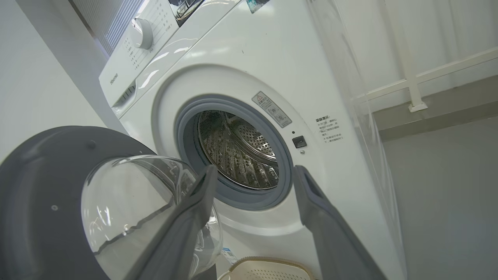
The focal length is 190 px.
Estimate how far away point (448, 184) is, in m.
0.59
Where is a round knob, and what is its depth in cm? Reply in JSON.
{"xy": [141, 31], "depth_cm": 36.0}
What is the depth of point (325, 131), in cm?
30.1
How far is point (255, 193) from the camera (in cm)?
52.2
